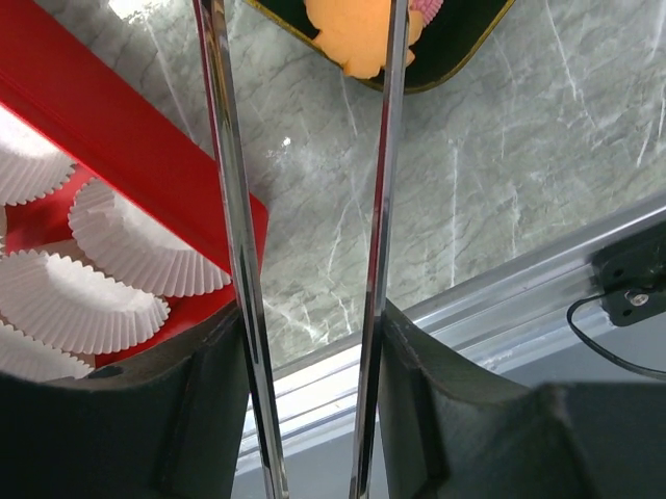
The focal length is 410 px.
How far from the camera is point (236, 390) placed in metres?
0.116

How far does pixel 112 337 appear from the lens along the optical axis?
23.9cm

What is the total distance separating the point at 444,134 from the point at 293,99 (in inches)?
2.98

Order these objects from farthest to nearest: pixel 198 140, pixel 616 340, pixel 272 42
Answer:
pixel 616 340 > pixel 198 140 > pixel 272 42

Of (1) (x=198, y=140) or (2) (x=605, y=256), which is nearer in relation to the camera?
(1) (x=198, y=140)

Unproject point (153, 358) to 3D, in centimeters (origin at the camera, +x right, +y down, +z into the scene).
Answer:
(-3.7, 2.2, 8.5)

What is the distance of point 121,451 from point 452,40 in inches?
6.89

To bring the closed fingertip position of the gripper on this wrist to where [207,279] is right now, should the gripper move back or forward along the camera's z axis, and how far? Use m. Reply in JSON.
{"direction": "forward", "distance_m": 0.064}

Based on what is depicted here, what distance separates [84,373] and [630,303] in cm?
34.7

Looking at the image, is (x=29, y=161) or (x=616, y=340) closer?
(x=29, y=161)

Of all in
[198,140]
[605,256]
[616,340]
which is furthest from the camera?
[616,340]

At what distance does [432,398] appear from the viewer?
61 mm

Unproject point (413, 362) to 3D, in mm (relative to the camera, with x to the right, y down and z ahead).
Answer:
(17, 23, 85)

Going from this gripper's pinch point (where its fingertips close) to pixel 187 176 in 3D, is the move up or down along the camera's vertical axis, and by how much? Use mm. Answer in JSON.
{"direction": "up", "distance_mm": 50}

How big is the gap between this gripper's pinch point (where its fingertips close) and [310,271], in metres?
0.097

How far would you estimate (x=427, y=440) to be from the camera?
0.208 ft

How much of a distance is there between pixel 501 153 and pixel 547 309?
12.7 centimetres

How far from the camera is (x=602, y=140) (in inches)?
8.16

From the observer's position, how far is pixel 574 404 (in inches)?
1.29

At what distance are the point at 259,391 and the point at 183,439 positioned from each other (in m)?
0.056

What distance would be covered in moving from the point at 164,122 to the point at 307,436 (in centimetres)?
27.6

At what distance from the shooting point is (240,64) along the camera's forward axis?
17.7 cm

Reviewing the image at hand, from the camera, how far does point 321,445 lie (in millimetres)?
355

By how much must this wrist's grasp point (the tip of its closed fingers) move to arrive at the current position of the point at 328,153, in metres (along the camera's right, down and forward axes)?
(0.004, -0.067, 0.054)

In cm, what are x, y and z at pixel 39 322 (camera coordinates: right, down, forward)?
(-16.2, 3.9, 22.2)

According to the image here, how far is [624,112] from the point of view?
0.200 m

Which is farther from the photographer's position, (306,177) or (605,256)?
(605,256)
